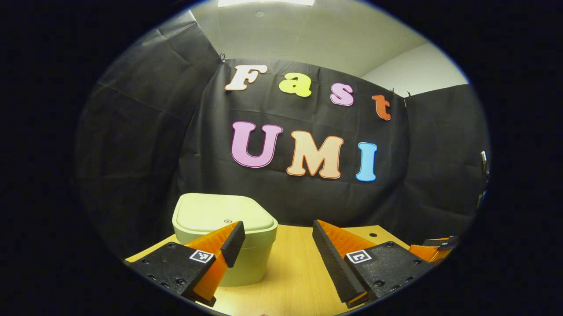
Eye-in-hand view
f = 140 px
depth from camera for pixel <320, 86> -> 788 mm.
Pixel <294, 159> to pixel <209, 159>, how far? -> 503 mm.
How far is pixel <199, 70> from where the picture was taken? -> 619 mm.
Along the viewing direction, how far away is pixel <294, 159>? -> 768 mm.
